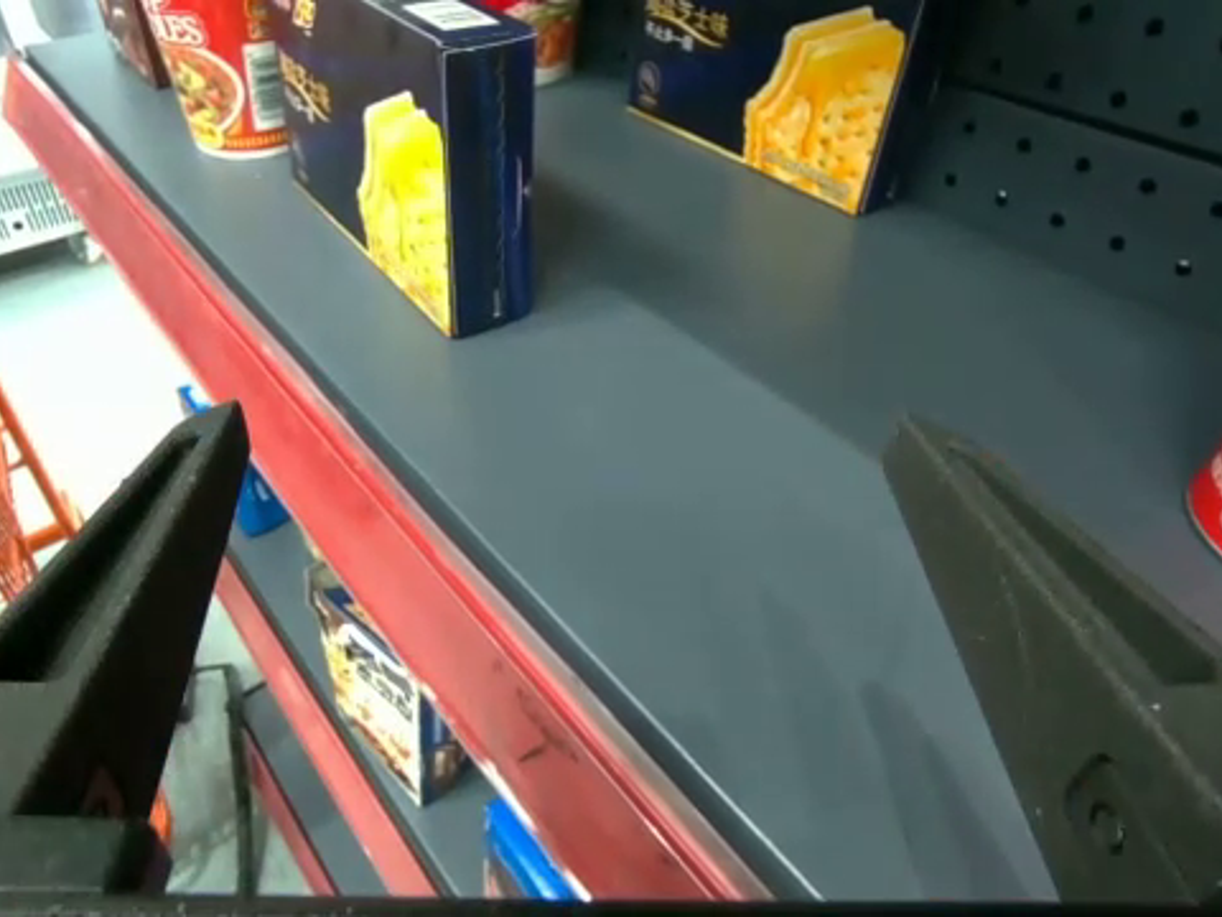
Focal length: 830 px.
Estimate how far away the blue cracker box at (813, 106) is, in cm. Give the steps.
Real size ≈ 15.8 cm
Opposite edges: (632, 106), (922, 106)
Size in the image = 922 − 632 = 290 px
Depth = focal length × real size ÷ size in the image = 830 × 15.8 ÷ 290 = 45.2 cm
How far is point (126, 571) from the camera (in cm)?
9.0
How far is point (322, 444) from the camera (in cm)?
29.8
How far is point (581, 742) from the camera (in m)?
0.211
